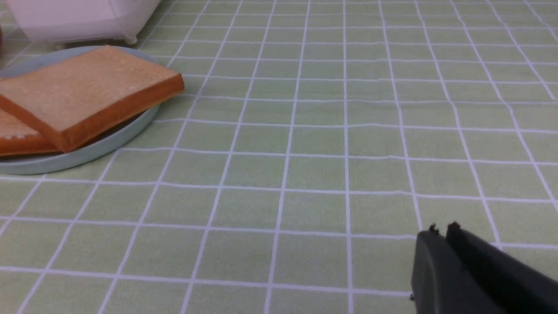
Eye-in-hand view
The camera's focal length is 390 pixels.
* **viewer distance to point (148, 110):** 34.4 centimetres
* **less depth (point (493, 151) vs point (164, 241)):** point (164, 241)
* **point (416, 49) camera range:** 43.4 centimetres
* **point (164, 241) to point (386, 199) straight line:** 15.5 centimetres
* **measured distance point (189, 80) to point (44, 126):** 15.6 centimetres
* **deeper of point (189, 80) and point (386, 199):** point (189, 80)
